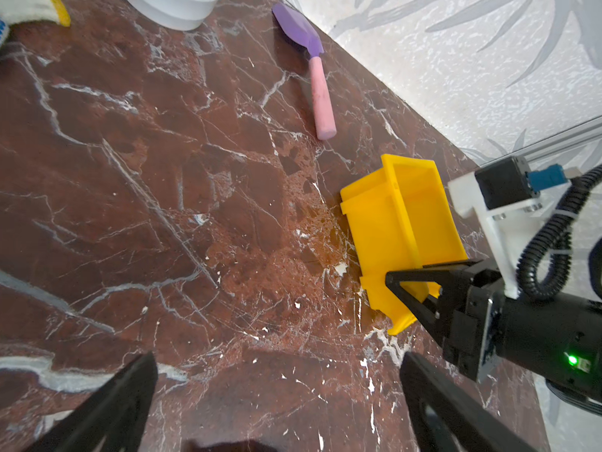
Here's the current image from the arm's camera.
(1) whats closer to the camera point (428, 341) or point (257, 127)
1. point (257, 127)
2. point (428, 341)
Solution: 1
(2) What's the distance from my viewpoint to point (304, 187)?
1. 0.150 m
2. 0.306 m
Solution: 2
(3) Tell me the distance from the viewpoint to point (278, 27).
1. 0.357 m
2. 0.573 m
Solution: 1
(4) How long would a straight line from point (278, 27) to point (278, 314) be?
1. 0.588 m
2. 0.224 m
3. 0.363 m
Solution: 3
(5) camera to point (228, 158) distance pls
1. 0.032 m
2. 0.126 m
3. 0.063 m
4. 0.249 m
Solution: 4
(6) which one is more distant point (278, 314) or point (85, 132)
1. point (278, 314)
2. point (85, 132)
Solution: 1
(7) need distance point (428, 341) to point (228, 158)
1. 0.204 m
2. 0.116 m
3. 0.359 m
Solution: 3
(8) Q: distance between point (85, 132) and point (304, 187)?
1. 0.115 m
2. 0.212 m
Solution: 2
